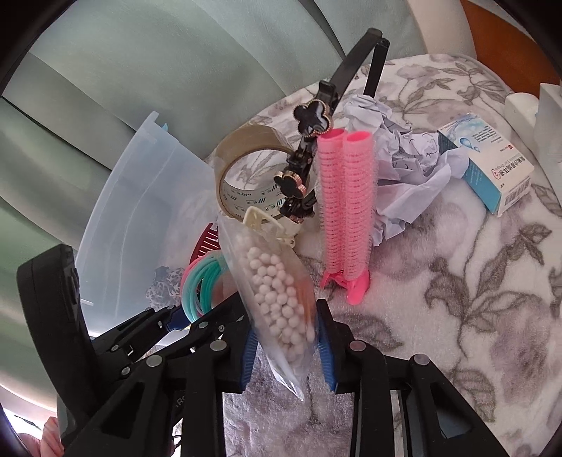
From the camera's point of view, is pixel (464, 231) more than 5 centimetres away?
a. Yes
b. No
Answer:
a. Yes
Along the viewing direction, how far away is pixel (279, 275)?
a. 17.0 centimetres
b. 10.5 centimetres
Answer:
b. 10.5 centimetres
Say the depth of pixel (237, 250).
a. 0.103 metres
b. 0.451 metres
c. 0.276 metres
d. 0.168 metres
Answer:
a. 0.103 metres
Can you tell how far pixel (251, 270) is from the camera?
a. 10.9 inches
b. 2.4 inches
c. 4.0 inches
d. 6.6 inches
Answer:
c. 4.0 inches
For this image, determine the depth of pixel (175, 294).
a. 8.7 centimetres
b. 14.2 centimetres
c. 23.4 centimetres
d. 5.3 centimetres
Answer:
c. 23.4 centimetres
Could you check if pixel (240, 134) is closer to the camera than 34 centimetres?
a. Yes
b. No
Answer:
a. Yes
